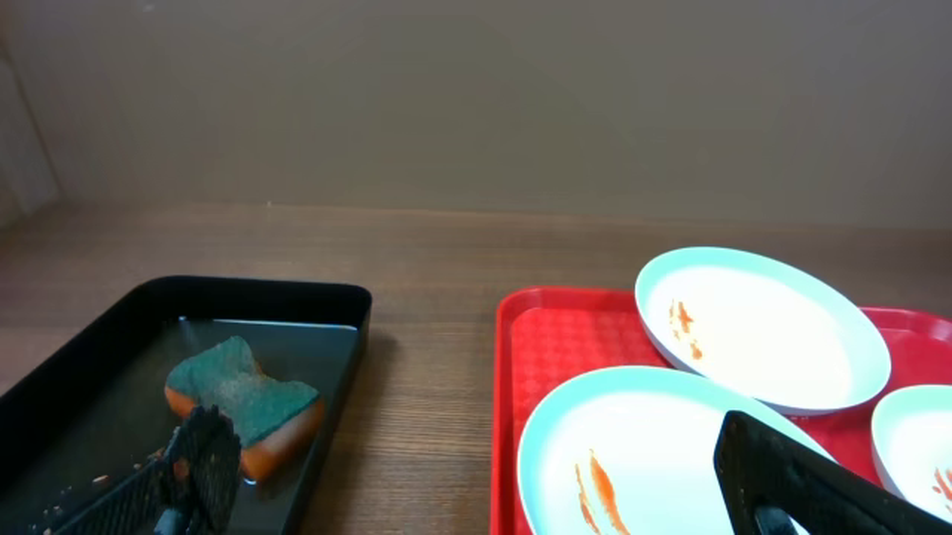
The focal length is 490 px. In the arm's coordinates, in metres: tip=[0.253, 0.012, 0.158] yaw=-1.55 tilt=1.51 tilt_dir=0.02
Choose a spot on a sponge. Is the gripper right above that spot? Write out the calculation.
Sponge: at (272, 407)
Going straight down, the gripper lands: below the image
Offset right in the image ≈ -0.111 m
Offset up in the image ≈ 0.134 m
Image right, in the arm's axes = (cos(yaw), sin(yaw)) = (cos(-1.55), sin(-1.55)) = (0.021, -1.000)
Image up, in the arm's axes = (-sin(yaw), cos(yaw)) = (1.000, 0.021)
Move = offset right × image right + offset up × image up = -0.111 × (0.021, -1.000) + 0.134 × (1.000, 0.021) = (0.132, 0.114) m
New position = tip + move = (0.253, 0.012) + (0.132, 0.114) = (0.385, 0.126) m
Distance to move = √(0.132² + 0.114²) = 0.174 m
Lined up (within 0.02 m)? 0.174 ≥ 0.02, so no
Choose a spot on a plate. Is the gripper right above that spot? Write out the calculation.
Plate: at (751, 326)
Going straight down, the gripper lands: below the image
Offset right in the image ≈ 0.241 m
Offset up in the image ≈ 0.266 m
Image right, in the arm's axes = (cos(yaw), sin(yaw)) = (cos(-1.55), sin(-1.55)) = (0.021, -1.000)
Image up, in the arm's axes = (-sin(yaw), cos(yaw)) = (1.000, 0.021)
Move = offset right × image right + offset up × image up = 0.241 × (0.021, -1.000) + 0.266 × (1.000, 0.021) = (0.271, -0.235) m
New position = tip + move = (0.253, 0.012) + (0.271, -0.235) = (0.524, -0.223) m
Distance to move = √(0.271² + (-0.235)²) = 0.359 m
Lined up (within 0.02 m)? 0.359 ≥ 0.02, so no
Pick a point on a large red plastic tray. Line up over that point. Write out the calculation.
Large red plastic tray: at (570, 333)
Going straight down, the gripper lands: below the image
Offset right in the image ≈ 0.084 m
Offset up in the image ≈ 0.255 m
Image right, in the arm's axes = (cos(yaw), sin(yaw)) = (cos(-1.55), sin(-1.55)) = (0.021, -1.000)
Image up, in the arm's axes = (-sin(yaw), cos(yaw)) = (1.000, 0.021)
Move = offset right × image right + offset up × image up = 0.084 × (0.021, -1.000) + 0.255 × (1.000, 0.021) = (0.257, -0.079) m
New position = tip + move = (0.253, 0.012) + (0.257, -0.079) = (0.510, -0.067) m
Distance to move = √(0.257² + (-0.079)²) = 0.269 m
Already lined up (within 0.02 m)? 0.269 ≥ 0.02, so no
